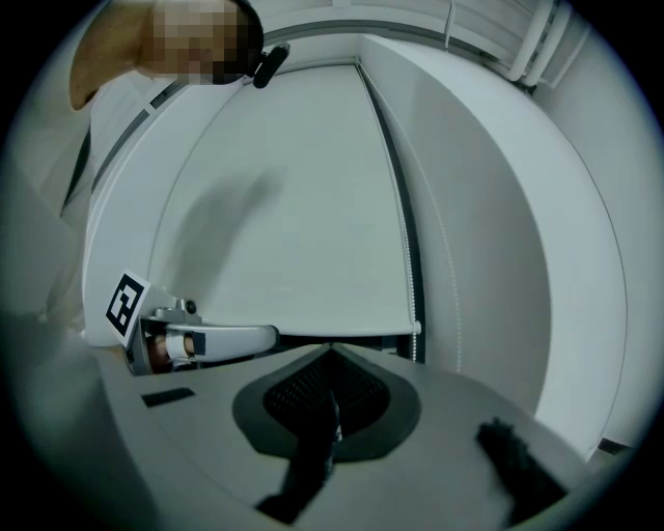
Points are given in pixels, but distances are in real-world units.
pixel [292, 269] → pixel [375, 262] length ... 148 mm
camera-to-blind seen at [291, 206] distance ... 305 mm
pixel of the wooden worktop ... wooden worktop not found
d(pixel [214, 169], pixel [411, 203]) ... 560 mm
